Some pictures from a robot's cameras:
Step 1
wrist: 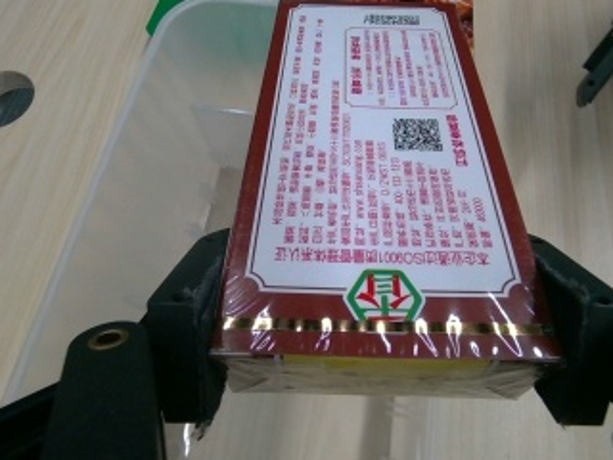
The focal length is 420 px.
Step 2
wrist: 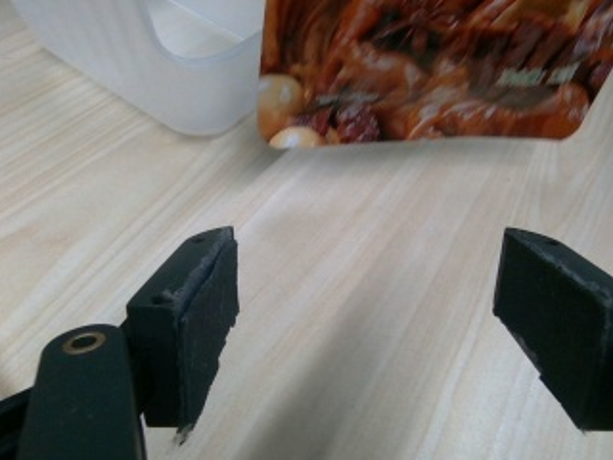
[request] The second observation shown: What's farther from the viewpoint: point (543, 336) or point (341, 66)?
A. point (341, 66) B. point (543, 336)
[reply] A
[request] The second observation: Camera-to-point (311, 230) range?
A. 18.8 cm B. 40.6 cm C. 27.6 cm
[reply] A
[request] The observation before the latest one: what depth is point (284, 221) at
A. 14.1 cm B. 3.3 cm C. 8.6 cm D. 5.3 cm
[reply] C
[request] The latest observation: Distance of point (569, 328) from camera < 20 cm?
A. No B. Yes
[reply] B
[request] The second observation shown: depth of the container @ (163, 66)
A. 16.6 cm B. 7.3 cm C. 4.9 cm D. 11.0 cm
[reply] A
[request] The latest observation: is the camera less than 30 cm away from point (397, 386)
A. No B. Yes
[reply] B
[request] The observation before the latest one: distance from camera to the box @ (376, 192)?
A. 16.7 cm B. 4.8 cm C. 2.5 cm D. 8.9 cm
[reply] D
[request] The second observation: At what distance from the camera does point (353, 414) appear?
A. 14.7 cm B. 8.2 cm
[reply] A
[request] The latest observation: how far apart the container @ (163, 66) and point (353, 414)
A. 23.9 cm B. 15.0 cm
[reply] B
